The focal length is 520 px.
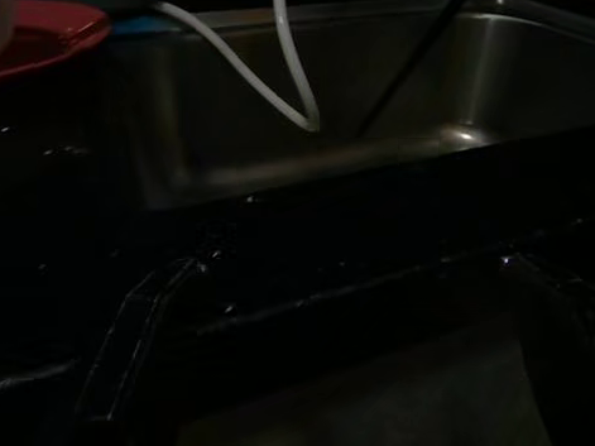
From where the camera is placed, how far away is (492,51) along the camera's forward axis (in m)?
0.641

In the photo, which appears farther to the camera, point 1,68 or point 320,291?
point 1,68

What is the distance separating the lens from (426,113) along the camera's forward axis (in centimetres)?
68.5

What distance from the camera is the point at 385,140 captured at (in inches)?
26.73

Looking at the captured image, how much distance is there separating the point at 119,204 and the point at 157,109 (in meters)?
0.378

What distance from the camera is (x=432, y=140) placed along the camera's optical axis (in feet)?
2.277

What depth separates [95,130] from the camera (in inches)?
10.25

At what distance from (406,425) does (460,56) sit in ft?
1.790

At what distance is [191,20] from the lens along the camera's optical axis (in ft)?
1.675

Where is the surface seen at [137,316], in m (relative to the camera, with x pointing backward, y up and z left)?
(-0.083, -0.015, 0.025)

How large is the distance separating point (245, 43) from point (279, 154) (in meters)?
0.141

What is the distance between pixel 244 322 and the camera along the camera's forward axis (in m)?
0.152

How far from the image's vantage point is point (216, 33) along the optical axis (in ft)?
1.783

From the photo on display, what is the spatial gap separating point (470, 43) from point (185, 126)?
377 mm

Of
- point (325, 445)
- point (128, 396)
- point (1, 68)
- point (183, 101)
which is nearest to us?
point (128, 396)

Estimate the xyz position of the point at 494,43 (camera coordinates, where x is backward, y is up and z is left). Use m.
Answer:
(-0.638, 0.231, -0.253)

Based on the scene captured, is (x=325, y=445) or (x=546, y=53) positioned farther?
(x=546, y=53)

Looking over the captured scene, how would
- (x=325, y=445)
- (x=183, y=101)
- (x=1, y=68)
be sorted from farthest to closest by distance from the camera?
(x=183, y=101) → (x=1, y=68) → (x=325, y=445)

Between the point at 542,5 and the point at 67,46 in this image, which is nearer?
the point at 67,46

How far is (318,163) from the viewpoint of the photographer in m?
0.650

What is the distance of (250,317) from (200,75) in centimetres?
44.4

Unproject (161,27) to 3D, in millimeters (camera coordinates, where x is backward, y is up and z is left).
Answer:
(-514, 198, 137)

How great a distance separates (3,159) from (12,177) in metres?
0.022
